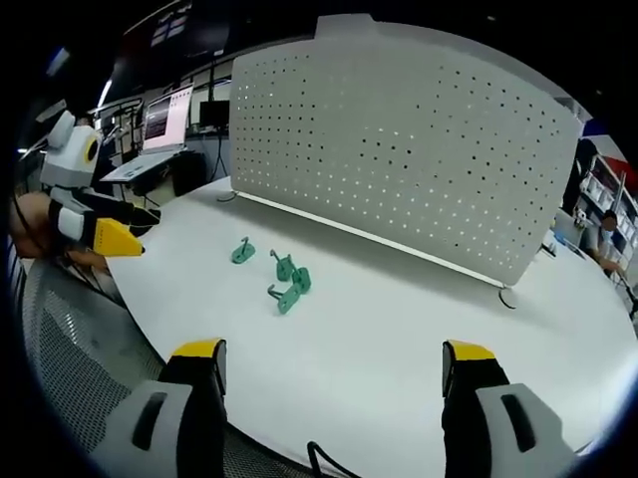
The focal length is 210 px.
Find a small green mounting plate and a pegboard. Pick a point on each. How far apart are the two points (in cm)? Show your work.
Small green mounting plate: pixel (300, 276), depth: about 28.5 cm
Pegboard: pixel (402, 139), depth: about 29.0 cm
Offset across the image: about 25.9 cm
Depth offset = 29.0 - 28.5 = 0.5 cm
Total distance = sqrt(offset across the image^2 + depth offset^2) = sqrt(25.9^2 + 0.5^2) = 25.9 cm
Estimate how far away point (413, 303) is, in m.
0.281
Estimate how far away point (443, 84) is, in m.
0.212
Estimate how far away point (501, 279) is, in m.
0.312
